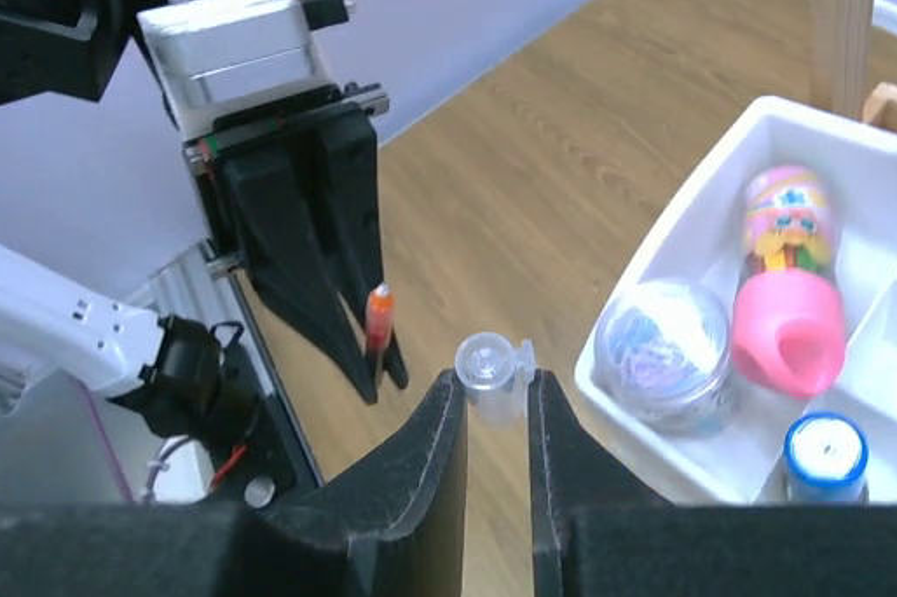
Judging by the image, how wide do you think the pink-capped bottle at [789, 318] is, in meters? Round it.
About 0.04 m

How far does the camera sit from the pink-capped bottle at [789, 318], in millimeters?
About 252 mm

